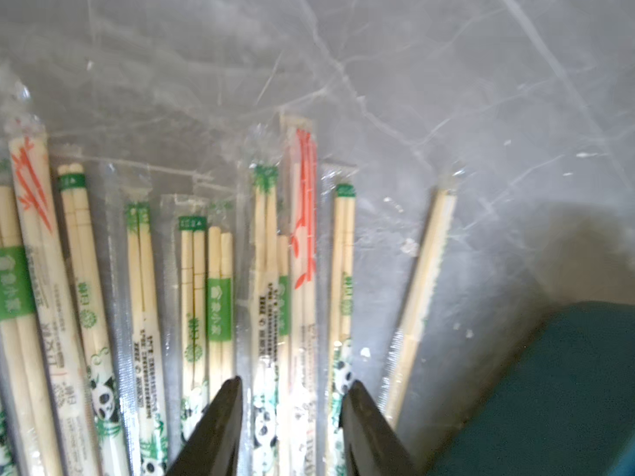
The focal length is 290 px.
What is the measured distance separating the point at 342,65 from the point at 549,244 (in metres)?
0.160

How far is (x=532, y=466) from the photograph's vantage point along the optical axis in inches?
5.23

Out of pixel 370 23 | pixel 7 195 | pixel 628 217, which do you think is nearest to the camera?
pixel 7 195

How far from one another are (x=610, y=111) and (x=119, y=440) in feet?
1.073

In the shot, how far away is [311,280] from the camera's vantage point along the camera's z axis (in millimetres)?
143

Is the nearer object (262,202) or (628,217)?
(262,202)

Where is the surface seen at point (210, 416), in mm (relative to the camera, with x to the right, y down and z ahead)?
(-28, 44, 74)

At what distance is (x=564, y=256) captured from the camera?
197 mm

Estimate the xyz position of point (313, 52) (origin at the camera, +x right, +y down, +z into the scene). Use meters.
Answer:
(-0.003, -0.088, 0.146)

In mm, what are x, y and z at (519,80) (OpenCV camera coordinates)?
(119, -88, 186)

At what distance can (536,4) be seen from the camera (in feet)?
0.623

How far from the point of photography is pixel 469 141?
0.175 meters

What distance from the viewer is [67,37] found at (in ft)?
0.367

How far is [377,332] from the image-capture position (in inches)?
6.22

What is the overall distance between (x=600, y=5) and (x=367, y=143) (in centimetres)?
18.8

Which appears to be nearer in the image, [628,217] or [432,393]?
[432,393]

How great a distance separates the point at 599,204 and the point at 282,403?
22.7 centimetres

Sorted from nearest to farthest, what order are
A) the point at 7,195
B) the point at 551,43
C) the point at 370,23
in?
the point at 7,195 → the point at 370,23 → the point at 551,43

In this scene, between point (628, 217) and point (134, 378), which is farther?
point (628, 217)

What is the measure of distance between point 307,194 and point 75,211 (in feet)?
0.333

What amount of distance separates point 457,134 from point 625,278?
0.492 feet

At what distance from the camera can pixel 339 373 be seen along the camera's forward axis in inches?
5.94

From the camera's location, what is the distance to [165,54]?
124mm
